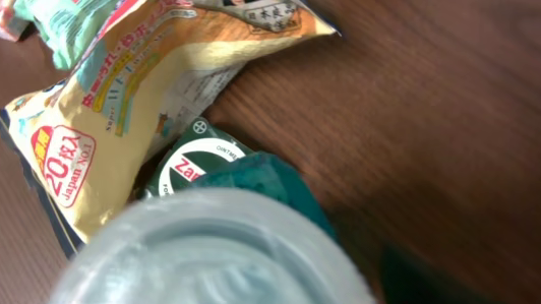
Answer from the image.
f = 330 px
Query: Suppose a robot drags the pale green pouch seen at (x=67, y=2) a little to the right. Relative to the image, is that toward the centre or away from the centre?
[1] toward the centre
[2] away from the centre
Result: [1]
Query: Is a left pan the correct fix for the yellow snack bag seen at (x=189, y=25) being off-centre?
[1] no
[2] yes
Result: [2]
